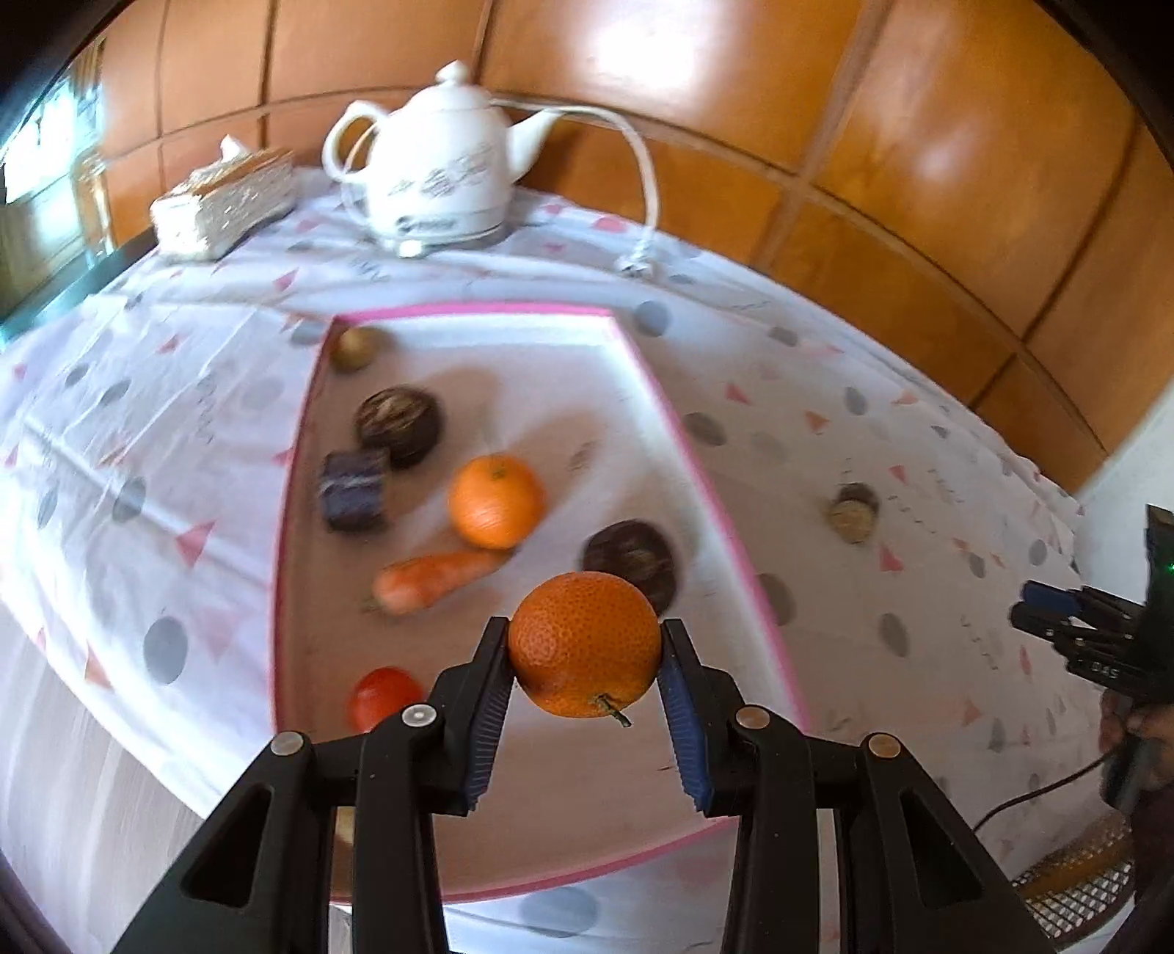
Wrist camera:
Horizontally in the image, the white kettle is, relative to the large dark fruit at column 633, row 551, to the left.
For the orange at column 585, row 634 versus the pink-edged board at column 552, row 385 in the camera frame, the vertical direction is down.
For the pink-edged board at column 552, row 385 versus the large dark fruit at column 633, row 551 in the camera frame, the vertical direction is up.
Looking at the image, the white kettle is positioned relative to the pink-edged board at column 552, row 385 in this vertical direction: up.
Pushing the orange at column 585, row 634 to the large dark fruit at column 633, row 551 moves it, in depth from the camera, farther
